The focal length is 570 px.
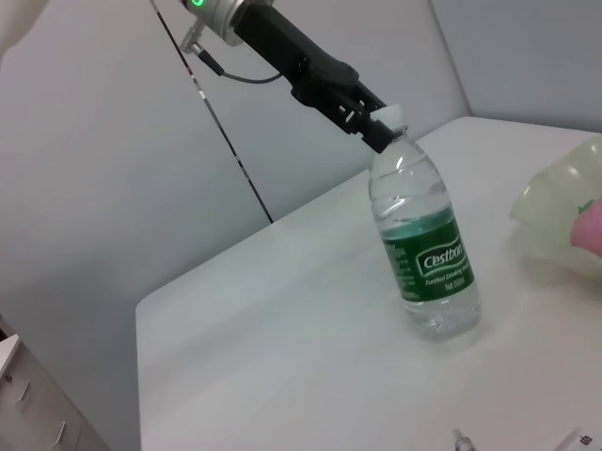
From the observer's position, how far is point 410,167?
437 millimetres

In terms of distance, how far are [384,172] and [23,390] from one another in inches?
58.06

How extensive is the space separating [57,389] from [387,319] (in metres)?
1.523

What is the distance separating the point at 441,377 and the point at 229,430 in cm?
18.7

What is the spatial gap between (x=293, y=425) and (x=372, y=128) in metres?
0.244

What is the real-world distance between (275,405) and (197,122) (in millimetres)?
483

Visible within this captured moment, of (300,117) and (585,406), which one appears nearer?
(585,406)

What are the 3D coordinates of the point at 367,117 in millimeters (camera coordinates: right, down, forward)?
(47, -85, 442)

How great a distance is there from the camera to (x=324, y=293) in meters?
0.622

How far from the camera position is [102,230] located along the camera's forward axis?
830 millimetres

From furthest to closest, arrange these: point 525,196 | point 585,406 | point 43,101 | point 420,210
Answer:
point 43,101
point 525,196
point 420,210
point 585,406

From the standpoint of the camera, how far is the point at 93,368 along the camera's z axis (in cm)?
87.7

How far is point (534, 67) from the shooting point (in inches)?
28.48

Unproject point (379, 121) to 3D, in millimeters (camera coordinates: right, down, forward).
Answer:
(56, -82, 445)

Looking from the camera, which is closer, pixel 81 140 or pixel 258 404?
pixel 258 404

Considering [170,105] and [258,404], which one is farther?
[170,105]

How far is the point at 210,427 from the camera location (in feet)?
1.657

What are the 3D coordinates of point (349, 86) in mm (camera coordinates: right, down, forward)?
(33, -111, 451)

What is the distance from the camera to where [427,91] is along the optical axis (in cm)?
90.6

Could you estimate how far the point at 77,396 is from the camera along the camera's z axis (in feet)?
2.884

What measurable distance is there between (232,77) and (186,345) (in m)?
0.362

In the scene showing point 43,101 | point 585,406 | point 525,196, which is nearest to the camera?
point 585,406

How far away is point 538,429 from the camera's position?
1.160 feet
